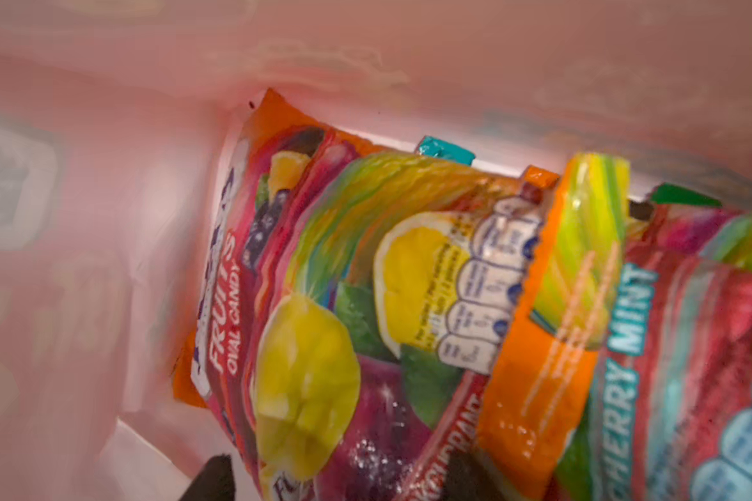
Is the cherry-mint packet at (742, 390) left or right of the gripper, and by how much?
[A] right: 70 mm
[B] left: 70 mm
A
